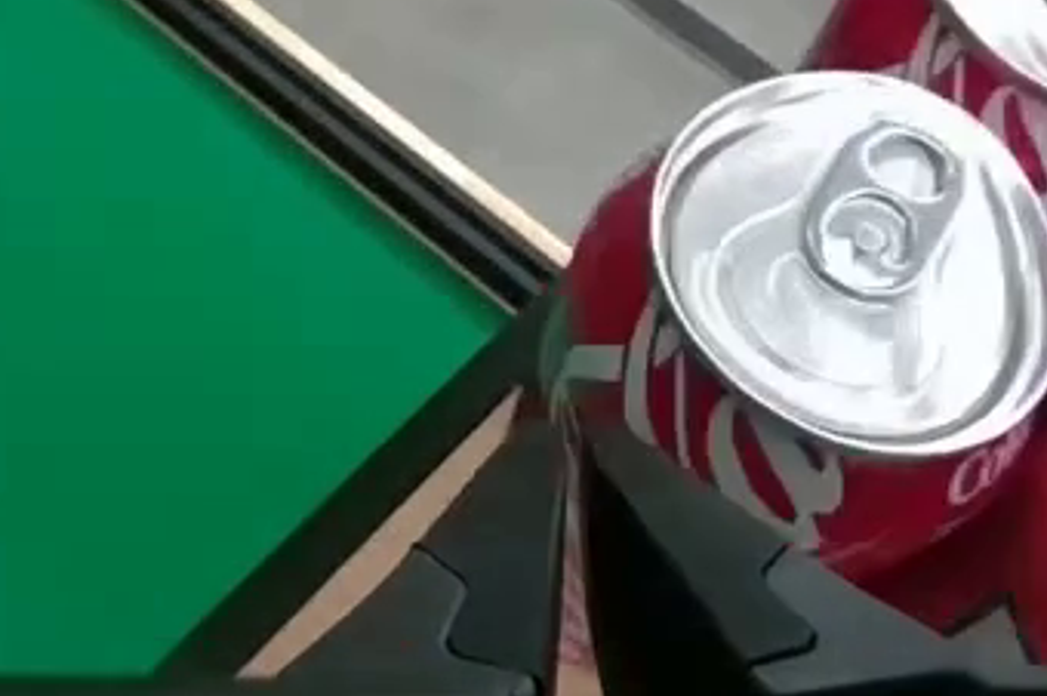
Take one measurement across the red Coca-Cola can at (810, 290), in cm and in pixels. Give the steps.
Physical size ≈ 5.5 cm
Edges: (621, 186), (1030, 413)
Size in the image = √((1030 − 621)² + (413 − 186)²) = 468 px
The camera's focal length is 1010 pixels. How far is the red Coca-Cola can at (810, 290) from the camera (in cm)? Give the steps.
Distance from the camera = focal length × physical size ÷ size in the image = 1010 × 5.5 ÷ 468 = 11.9 cm
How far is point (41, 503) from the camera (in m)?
0.35
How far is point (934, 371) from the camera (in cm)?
11.5
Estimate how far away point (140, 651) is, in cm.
33.5
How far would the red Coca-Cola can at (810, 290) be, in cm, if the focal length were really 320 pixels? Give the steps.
Distance from the camera = focal length × physical size ÷ size in the image = 320 × 5.5 ÷ 468 = 3.8 cm
